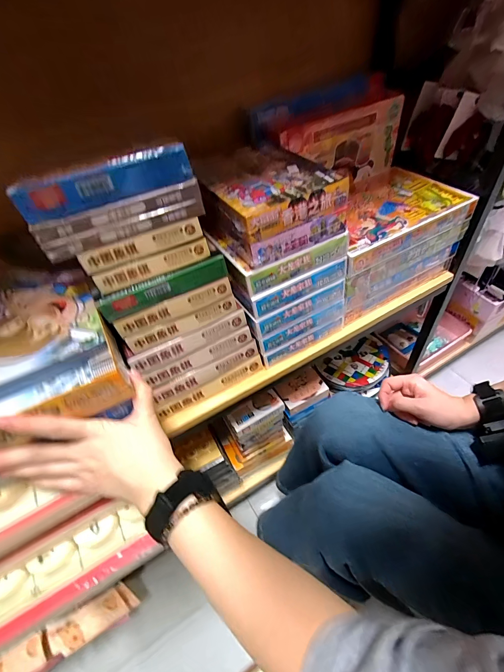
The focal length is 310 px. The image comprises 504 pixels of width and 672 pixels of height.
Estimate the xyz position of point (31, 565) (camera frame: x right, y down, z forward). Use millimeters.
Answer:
(-227, 244, 323)

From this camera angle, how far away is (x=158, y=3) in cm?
47.5

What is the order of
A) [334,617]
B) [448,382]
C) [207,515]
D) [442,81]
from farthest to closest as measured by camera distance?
[448,382], [442,81], [207,515], [334,617]

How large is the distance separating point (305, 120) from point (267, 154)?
17.1cm

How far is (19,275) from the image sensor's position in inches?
16.91

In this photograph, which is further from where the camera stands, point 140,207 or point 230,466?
point 230,466

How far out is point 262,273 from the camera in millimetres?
403

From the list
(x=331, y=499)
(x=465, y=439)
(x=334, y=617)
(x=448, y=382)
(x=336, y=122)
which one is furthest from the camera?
(x=448, y=382)

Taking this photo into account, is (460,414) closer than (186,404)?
Yes

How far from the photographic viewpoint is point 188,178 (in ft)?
1.090

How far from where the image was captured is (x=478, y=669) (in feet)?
0.383

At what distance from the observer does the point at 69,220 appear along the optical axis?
31.3 centimetres

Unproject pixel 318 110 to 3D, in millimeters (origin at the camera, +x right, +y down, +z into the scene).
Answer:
(125, -378, 599)

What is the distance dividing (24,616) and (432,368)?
1023mm

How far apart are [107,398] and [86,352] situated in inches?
1.88

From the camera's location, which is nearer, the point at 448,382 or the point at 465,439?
the point at 465,439

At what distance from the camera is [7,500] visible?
31.3cm

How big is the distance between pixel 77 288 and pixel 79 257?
72 mm

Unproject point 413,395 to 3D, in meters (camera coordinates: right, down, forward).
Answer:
(0.223, 0.084, 0.392)

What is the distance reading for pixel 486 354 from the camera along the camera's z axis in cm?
113.8

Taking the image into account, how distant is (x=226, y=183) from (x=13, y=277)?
0.279 meters

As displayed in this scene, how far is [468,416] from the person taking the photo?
1.167 ft

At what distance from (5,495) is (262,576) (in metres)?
0.268
